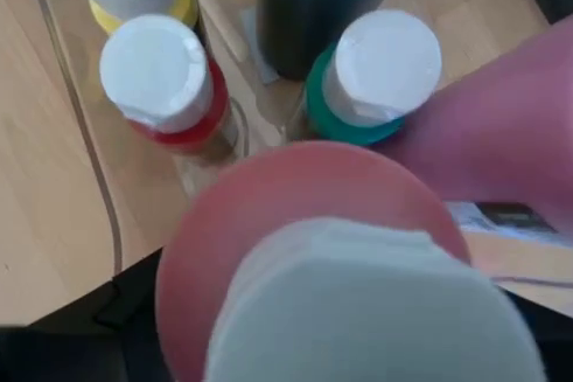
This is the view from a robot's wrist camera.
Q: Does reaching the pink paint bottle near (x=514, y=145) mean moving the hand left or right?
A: Right.
